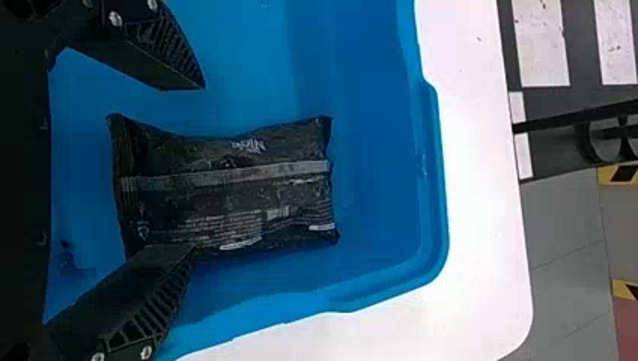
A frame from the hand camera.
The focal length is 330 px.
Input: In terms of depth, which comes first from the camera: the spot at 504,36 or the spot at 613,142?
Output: the spot at 504,36
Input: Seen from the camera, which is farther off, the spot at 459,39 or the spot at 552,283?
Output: the spot at 552,283
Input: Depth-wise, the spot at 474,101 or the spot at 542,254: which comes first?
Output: the spot at 474,101
